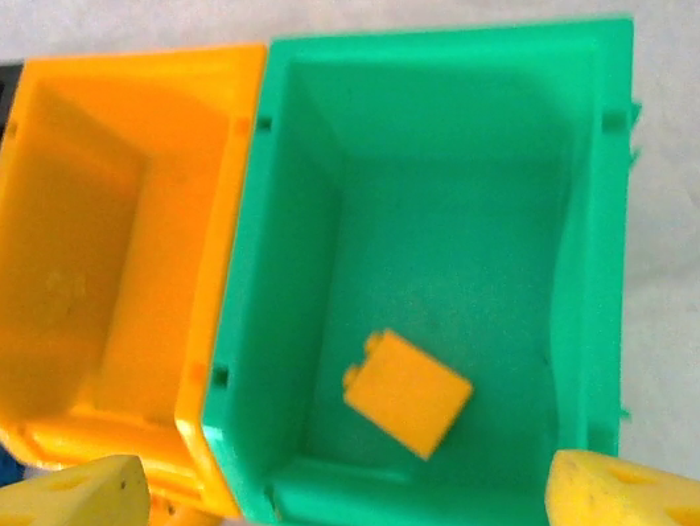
estimated depth of the green bin near <436, 204> (centimeters): 24
sensor-to-pixel <171, 118> distance (centimeters): 24
pixel <312, 381> distance to camera (centimeters): 23
